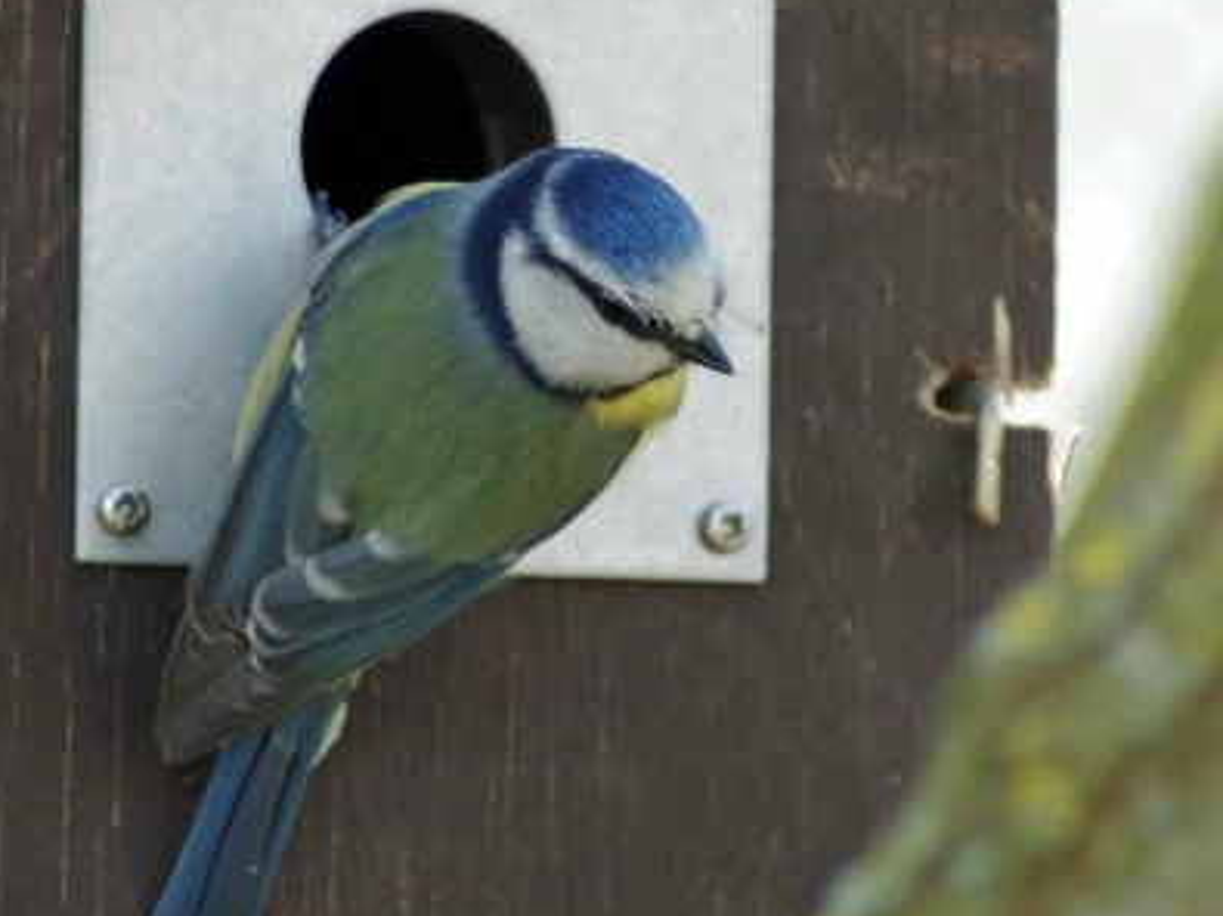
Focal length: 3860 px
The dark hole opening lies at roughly 480 mm from the camera.
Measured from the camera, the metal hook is 438 mm away.
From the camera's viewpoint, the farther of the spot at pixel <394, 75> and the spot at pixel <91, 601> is the spot at pixel <394, 75>.
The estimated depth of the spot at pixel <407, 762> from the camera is 416 mm.
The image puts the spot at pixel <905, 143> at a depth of 441 mm.
